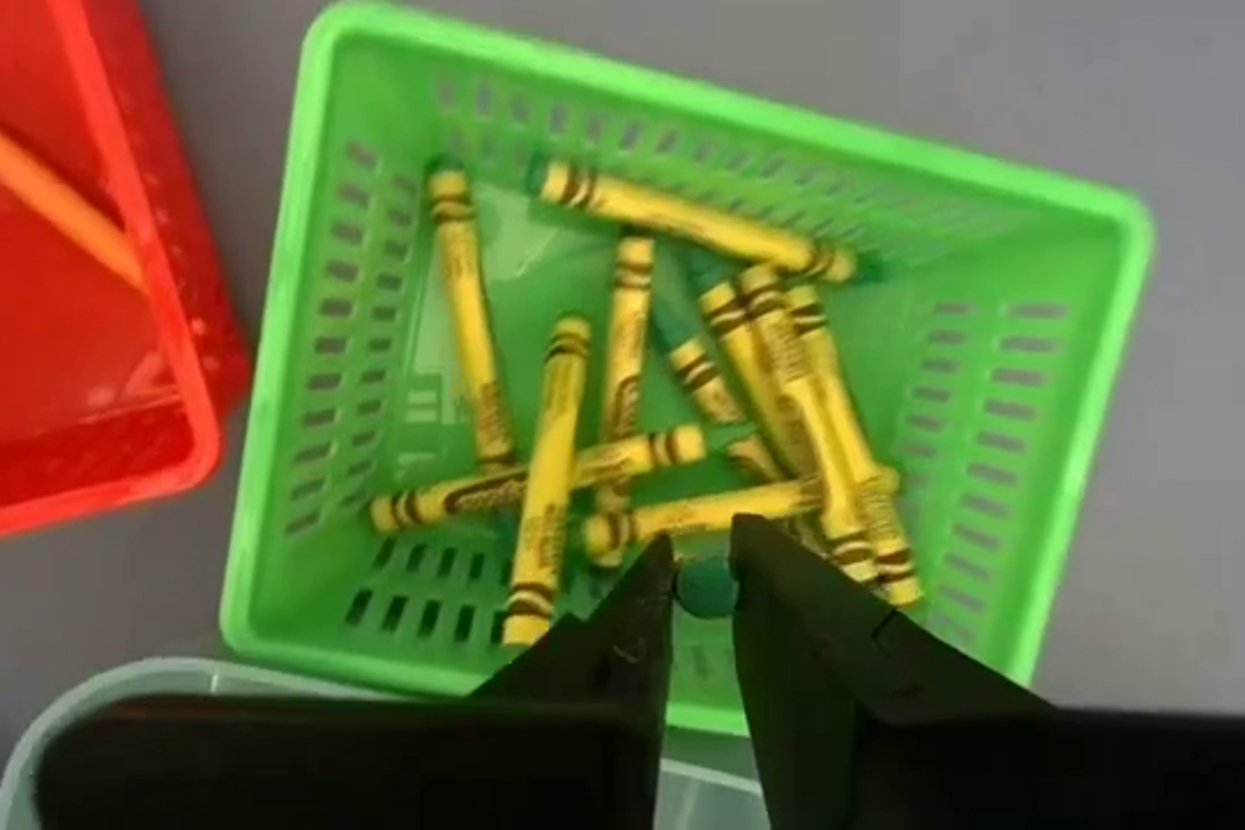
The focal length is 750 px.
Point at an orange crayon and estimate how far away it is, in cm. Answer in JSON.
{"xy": [5, 151], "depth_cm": 15.6}
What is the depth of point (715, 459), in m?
0.188
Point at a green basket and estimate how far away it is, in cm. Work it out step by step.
Pixel: (1066, 220)
Edge pixels: (265, 318), (1075, 520)
Size in the image = √((1075 − 265)² + (520 − 318)²) = 835 px
True size ≈ 15.1 cm
Distance = focal length × true size / size in the image = 750 × 15.1 / 835 = 13.6 cm
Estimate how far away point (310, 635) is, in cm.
13.4
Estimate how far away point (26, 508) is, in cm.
12.1
